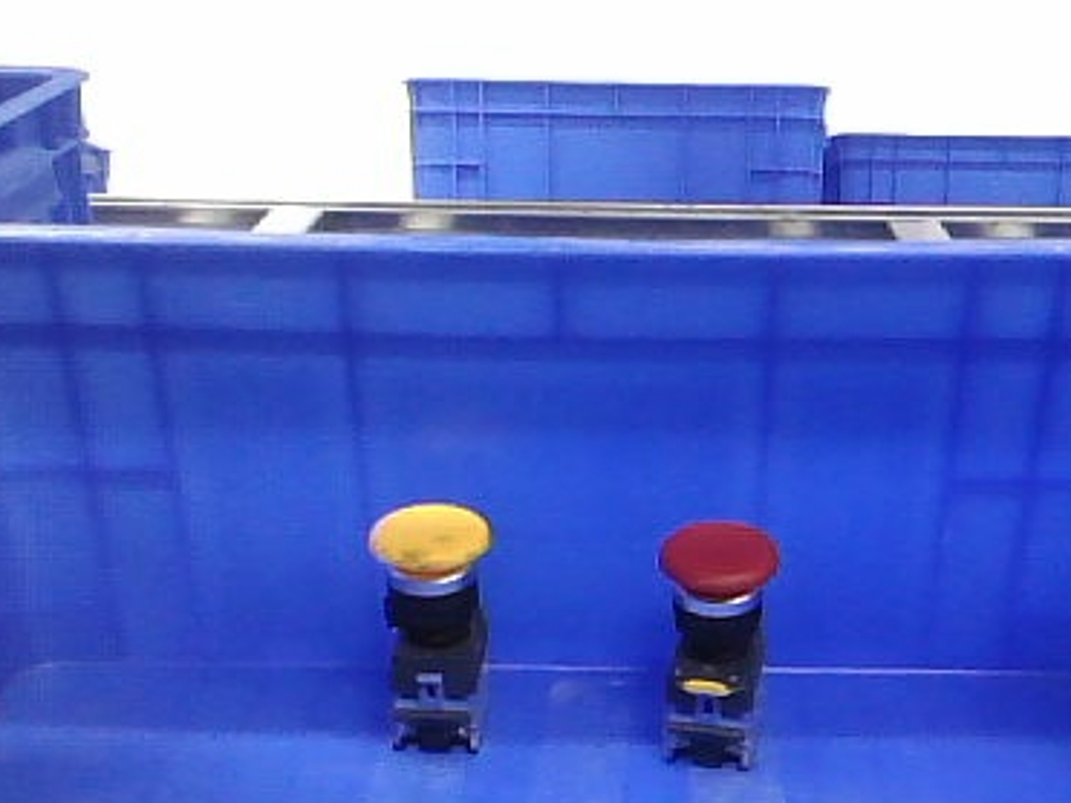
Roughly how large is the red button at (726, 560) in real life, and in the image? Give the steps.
Real size: about 3.6 cm
Edges: (662, 560), (777, 560)
Size in the image = 777 - 662 = 115 px
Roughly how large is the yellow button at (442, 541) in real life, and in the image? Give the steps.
Real size: about 3.8 cm
Edges: (370, 541), (492, 541)
Size in the image = 492 - 370 = 122 px
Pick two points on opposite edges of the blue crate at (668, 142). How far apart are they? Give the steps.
Real size: about 41.1 cm
Edges: (414, 141), (824, 141)
Size in the image = 824 - 414 = 410 px
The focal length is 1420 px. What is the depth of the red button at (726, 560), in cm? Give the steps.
Distance = focal length * real size / size in the image = 1420 * 3.6 / 115 = 44.5 cm
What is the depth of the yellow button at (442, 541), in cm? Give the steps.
Distance = focal length * real size / size in the image = 1420 * 3.8 / 122 = 44.2 cm
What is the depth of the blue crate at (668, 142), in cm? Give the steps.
Distance = focal length * real size / size in the image = 1420 * 41.1 / 410 = 142.3 cm
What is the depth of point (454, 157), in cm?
144.2
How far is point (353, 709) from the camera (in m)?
0.502
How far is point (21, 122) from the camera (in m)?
0.651
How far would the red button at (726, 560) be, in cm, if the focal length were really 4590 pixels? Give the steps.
Distance = focal length * real size / size in the image = 4590 * 3.6 / 115 = 143.7 cm
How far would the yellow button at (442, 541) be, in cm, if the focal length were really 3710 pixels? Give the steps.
Distance = focal length * real size / size in the image = 3710 * 3.8 / 122 = 115.6 cm
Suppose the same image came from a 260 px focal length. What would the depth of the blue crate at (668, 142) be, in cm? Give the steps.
Distance = focal length * real size / size in the image = 260 * 41.1 / 410 = 26.1 cm
